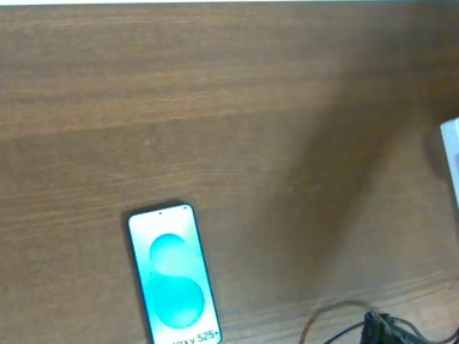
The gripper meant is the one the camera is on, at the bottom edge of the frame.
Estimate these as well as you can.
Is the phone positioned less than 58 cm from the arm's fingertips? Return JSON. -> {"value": true}
